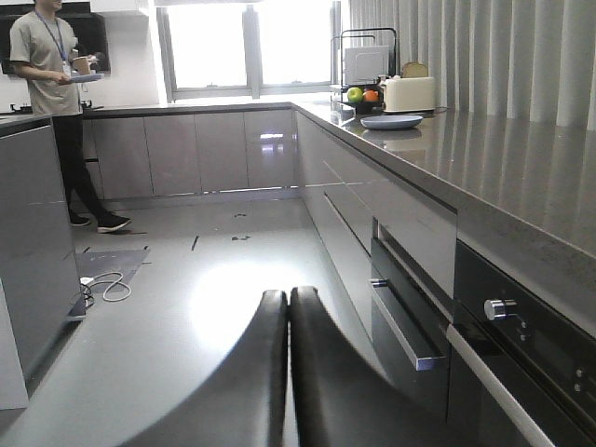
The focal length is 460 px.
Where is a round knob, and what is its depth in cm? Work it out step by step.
Location: (497, 309)
Endpoints: (484, 310), (514, 310)
Apparent size = 514 - 484 = 30 px
Actual size ~ 4.4 cm
Depth = focal length * actual size / apparent size = 460 * 4.4 / 30 = 67.5 cm
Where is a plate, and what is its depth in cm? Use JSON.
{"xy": [386, 121], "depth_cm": 160.6}
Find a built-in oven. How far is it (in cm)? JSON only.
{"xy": [522, 372], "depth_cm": 65.6}
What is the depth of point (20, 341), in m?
1.57
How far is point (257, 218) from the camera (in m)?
3.51
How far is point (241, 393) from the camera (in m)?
0.07
